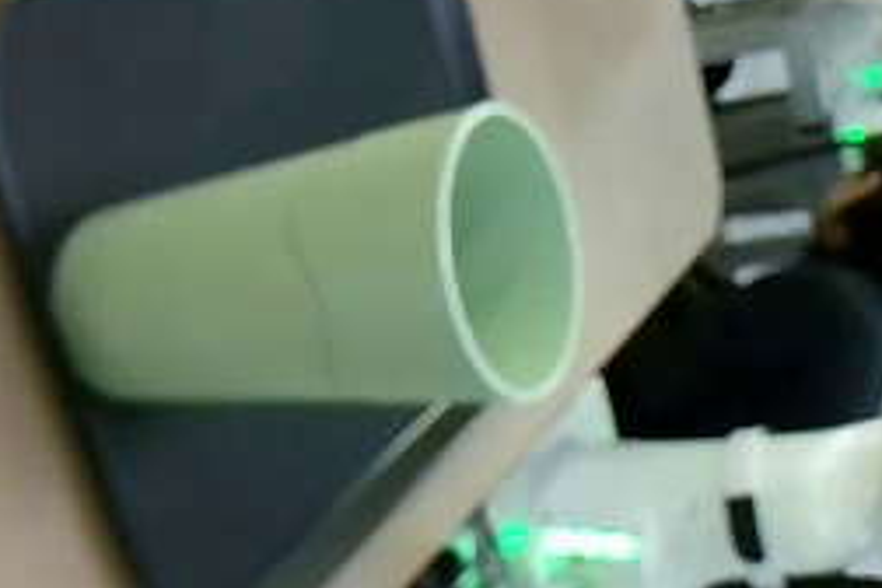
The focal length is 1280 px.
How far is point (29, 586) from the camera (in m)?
0.38
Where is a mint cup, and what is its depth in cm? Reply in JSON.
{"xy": [393, 267], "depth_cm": 33.0}
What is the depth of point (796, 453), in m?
0.96
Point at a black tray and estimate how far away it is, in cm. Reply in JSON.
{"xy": [176, 57], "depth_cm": 46.6}
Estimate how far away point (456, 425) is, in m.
0.61
